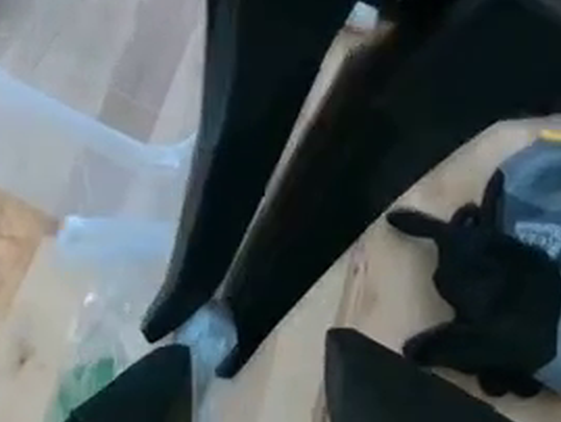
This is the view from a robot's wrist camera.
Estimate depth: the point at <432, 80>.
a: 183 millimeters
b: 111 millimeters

b: 111 millimeters

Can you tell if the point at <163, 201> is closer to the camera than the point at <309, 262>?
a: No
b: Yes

a: No

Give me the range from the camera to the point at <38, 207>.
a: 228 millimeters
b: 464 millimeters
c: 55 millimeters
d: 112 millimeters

b: 464 millimeters

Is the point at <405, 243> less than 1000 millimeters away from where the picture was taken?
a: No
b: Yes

b: Yes

